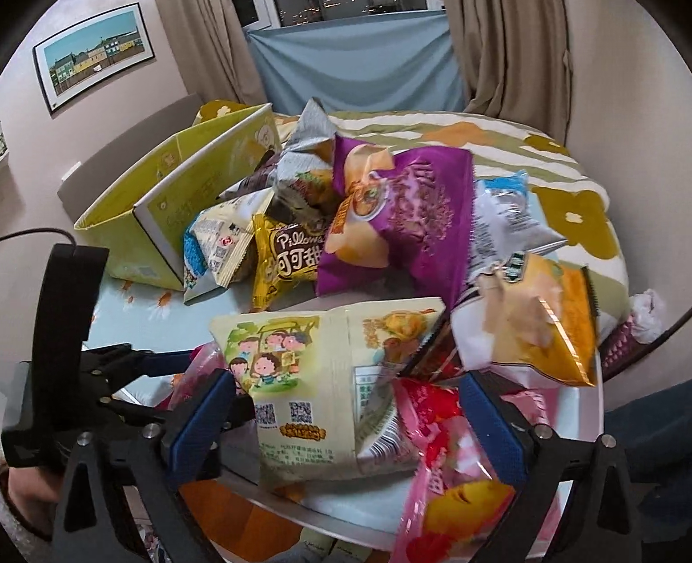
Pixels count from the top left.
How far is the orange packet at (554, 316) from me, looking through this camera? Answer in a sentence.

The camera is 9.5 cm from the orange packet at (554, 316).

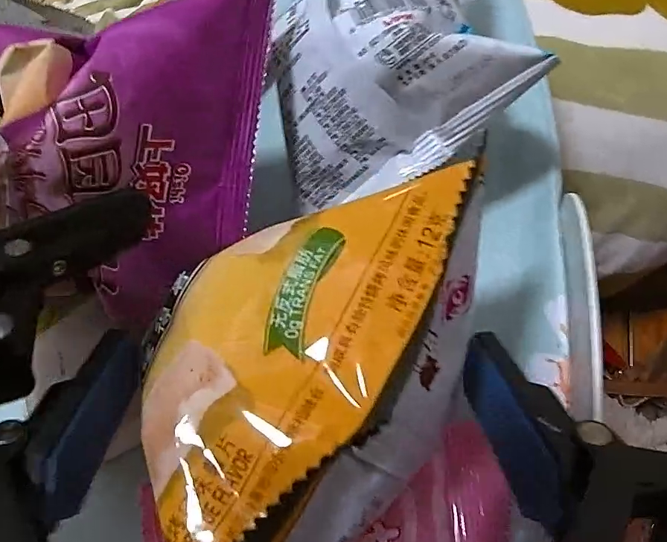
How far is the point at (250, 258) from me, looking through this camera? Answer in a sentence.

The camera is 9.7 cm from the point at (250, 258).

